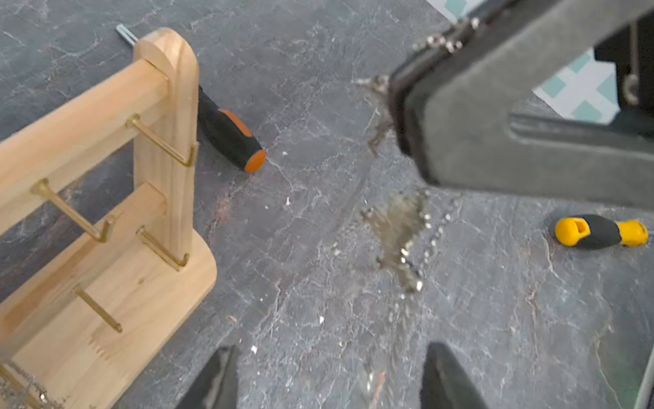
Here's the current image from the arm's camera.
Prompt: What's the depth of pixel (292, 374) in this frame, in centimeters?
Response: Roughly 32.1 centimeters

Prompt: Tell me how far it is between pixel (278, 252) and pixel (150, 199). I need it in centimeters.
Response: Roughly 12.8 centimeters

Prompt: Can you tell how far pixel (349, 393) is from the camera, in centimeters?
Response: Roughly 32.7 centimeters

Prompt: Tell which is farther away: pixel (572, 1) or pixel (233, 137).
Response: Pixel (233, 137)

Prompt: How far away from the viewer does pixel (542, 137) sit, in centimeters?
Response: Roughly 6.8 centimeters

